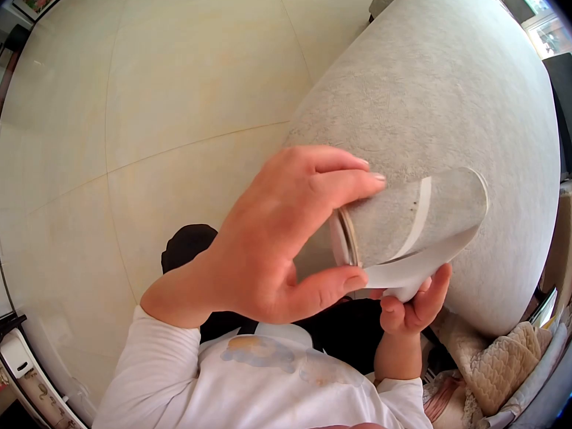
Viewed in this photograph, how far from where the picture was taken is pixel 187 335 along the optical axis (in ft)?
0.78

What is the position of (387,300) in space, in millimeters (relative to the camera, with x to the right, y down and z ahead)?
(94, 79, 182)

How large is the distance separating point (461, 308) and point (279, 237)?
51.8 centimetres

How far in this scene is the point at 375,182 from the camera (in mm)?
115

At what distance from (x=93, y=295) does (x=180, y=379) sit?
2.564 feet

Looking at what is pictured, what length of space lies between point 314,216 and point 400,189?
6.0cm

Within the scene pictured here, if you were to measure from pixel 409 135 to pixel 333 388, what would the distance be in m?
0.36

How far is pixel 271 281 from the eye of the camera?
0.12m

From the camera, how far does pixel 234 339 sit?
28.7 cm

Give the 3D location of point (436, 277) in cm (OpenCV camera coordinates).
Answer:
(12.3, 5.0, 14.8)

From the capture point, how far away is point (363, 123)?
28.4 cm

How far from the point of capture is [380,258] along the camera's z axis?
0.397ft

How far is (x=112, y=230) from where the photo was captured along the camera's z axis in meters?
0.65

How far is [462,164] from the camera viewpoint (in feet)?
0.91

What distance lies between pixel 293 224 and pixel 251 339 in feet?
0.87

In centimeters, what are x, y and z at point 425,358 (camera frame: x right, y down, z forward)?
(55.9, 55.7, 62.6)

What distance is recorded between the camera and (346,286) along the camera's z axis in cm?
11.9

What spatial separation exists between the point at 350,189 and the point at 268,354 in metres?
0.26
